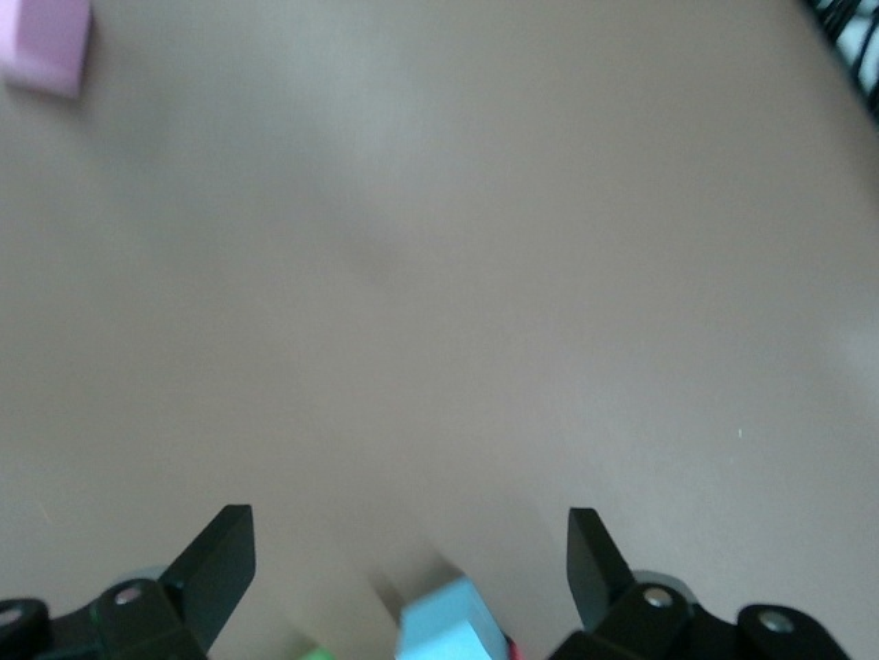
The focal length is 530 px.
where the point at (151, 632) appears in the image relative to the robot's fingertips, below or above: below
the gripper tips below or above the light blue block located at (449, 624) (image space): above
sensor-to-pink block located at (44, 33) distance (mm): 358
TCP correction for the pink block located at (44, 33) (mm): left by 260, up by 248
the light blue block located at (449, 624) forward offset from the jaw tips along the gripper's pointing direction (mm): 186
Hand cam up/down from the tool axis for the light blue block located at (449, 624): down
